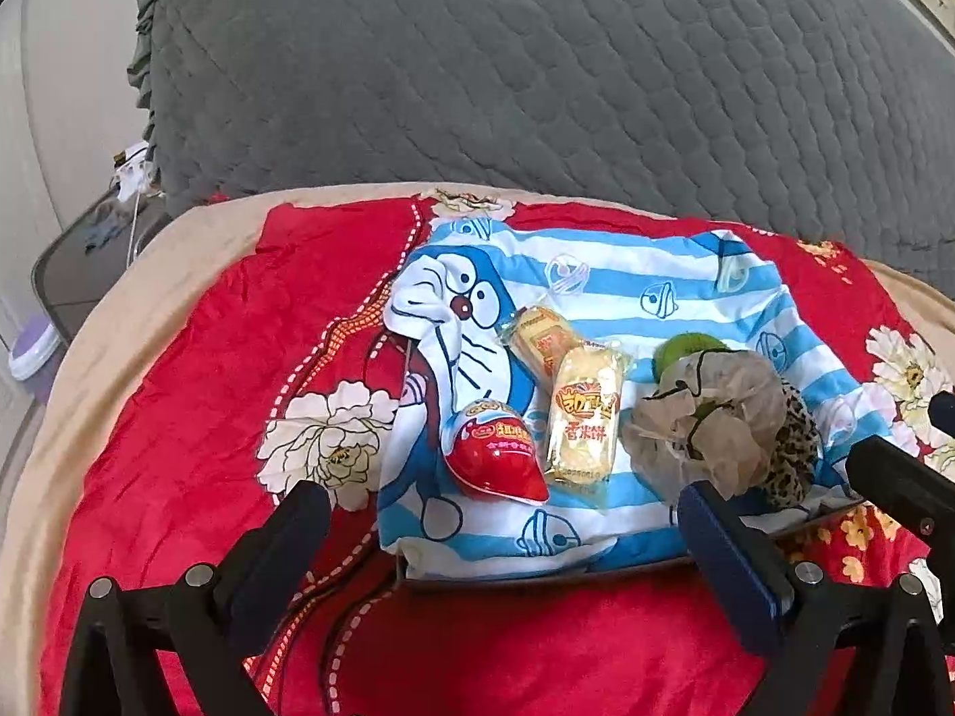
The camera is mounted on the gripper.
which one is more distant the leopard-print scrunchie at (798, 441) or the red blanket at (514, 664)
the leopard-print scrunchie

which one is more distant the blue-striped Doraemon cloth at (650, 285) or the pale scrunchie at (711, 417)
the blue-striped Doraemon cloth

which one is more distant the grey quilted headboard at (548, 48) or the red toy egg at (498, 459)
the grey quilted headboard

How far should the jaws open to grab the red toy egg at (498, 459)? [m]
0.046 m

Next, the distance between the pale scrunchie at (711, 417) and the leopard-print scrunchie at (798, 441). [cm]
8.8 cm

